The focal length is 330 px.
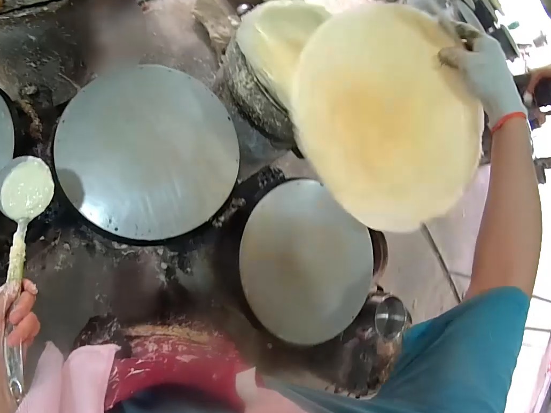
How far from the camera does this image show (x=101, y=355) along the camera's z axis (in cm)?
30.7

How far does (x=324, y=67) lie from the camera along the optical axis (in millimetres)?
555

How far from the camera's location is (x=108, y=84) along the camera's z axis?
0.603 metres

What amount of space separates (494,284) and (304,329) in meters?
0.512

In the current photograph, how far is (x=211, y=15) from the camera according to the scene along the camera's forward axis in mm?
1434

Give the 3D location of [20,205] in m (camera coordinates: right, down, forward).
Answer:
(-0.352, -0.014, 0.360)

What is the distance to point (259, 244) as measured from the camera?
26.65 inches

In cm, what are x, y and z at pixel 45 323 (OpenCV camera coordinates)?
(-90.8, 44.7, 101.1)

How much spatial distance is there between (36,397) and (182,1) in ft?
6.122

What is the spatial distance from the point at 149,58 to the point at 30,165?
126.2 cm

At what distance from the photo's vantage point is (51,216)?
0.691 meters

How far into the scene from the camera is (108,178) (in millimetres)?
571

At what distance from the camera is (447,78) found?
385mm

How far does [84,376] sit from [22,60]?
783 millimetres

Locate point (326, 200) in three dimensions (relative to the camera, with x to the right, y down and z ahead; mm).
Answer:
(124, -16, 798)

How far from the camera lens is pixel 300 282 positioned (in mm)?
717
